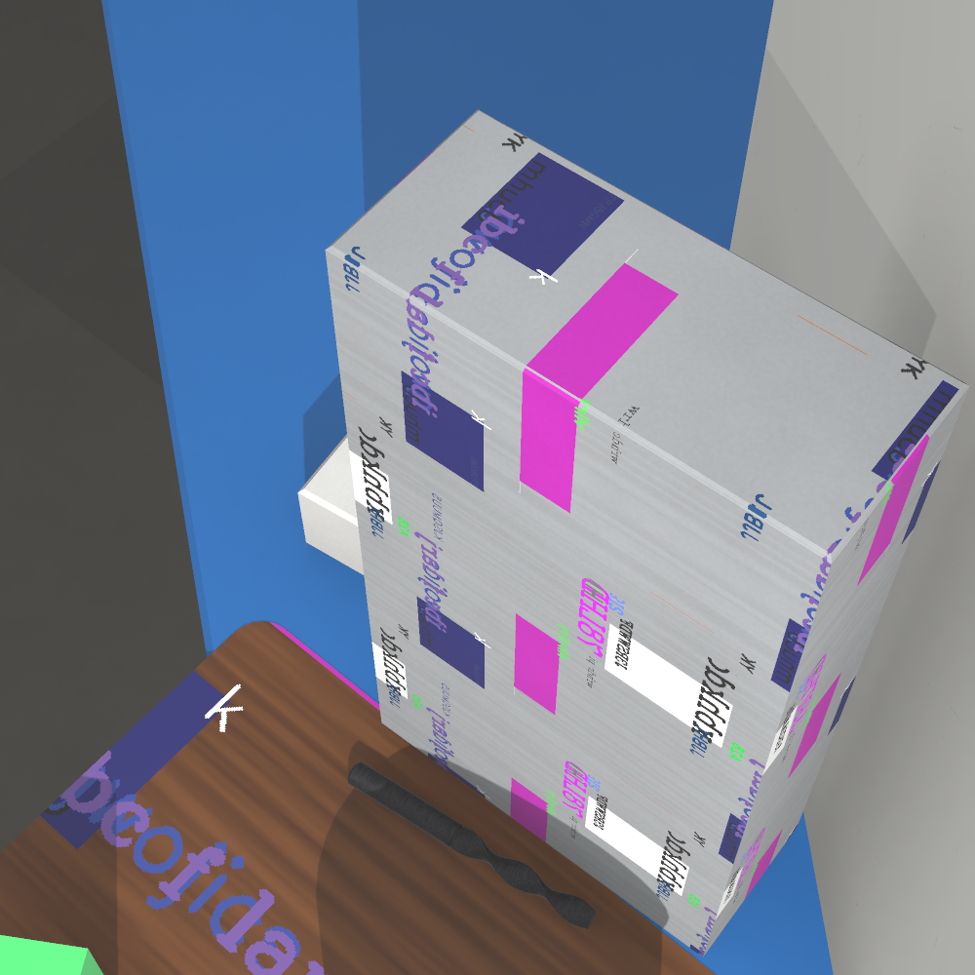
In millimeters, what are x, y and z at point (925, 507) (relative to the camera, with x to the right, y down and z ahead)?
(75, 3, 295)

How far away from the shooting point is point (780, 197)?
0.393m

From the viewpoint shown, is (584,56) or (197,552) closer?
(197,552)

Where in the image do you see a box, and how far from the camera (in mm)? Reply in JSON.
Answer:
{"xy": [617, 512], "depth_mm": 273}

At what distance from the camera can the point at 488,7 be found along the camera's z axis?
1.838ft

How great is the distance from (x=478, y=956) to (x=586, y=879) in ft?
0.101

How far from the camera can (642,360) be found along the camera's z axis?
0.262 metres

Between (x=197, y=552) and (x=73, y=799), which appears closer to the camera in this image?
(x=73, y=799)

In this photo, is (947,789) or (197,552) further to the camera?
(197,552)

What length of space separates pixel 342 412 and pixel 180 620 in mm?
788

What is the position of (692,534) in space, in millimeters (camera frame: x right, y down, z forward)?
(31, 7, 263)

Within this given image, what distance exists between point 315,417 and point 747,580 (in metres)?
0.229

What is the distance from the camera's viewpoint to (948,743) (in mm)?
291

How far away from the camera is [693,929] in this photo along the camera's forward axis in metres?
0.381

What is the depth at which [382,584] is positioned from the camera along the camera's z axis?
358 millimetres

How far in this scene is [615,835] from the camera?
372 millimetres

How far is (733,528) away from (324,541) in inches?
8.00

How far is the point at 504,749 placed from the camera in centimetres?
37.9
